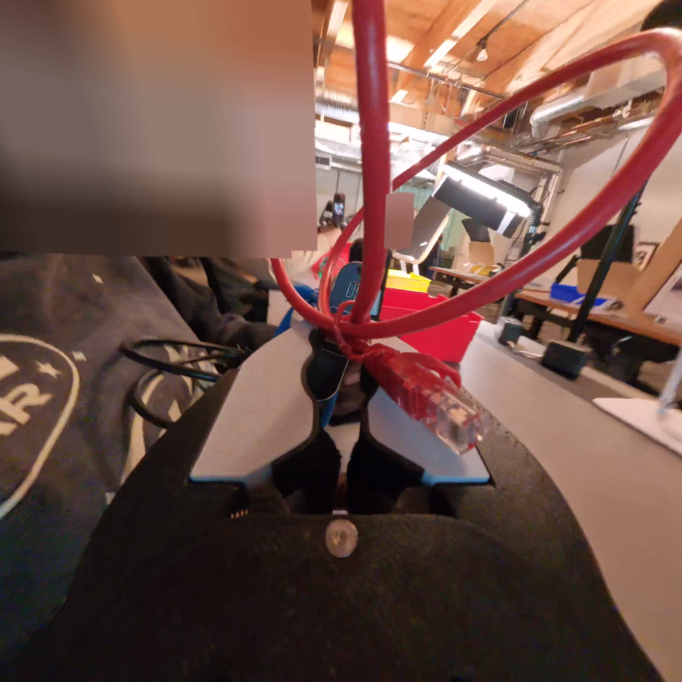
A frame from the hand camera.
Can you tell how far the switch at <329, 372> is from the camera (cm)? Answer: 15.3 centimetres
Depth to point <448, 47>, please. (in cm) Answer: 325.1 centimetres
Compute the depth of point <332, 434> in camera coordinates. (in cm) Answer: 32.8 centimetres
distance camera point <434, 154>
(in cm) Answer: 18.0 centimetres
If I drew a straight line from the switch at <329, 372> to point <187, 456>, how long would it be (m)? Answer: 0.091 metres
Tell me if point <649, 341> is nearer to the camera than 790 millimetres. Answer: No
